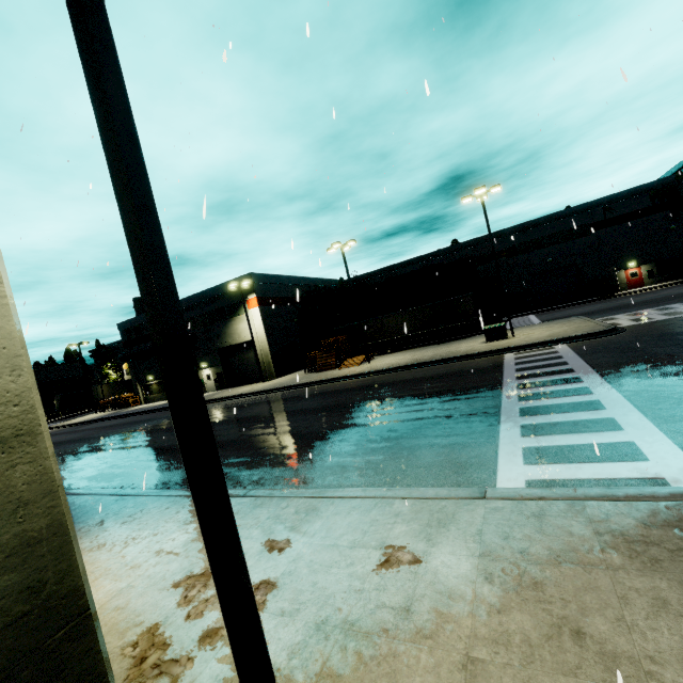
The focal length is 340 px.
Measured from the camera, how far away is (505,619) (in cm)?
321

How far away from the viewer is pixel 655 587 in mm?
3174

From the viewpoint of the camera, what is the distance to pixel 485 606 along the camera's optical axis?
3.40 m

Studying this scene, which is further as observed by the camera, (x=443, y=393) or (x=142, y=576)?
(x=443, y=393)

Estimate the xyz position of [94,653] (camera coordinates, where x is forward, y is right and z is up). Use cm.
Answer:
(229, -165, -209)

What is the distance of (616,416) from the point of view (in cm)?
760

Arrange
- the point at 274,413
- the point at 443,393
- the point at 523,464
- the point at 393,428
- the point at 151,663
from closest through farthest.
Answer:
the point at 151,663 → the point at 523,464 → the point at 393,428 → the point at 443,393 → the point at 274,413

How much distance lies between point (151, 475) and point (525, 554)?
1193 cm

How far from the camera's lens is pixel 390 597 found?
380cm

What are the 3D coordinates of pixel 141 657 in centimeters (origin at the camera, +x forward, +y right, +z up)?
(379, -222, -351)

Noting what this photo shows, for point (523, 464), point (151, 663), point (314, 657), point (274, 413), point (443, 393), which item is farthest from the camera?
point (274, 413)

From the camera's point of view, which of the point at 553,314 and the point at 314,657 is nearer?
the point at 314,657

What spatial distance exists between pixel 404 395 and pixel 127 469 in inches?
455

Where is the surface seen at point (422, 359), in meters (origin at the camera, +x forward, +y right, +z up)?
(22.86, 5.39, -1.18)

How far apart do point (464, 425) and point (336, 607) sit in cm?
653

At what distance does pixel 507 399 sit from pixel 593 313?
23.1 m

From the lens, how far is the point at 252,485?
8.73 meters

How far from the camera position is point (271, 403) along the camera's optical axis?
2100 centimetres

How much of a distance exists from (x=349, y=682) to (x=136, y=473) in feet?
40.6

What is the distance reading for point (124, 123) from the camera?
2.40 metres

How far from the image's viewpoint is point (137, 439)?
19984 millimetres

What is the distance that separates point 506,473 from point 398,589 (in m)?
3.46
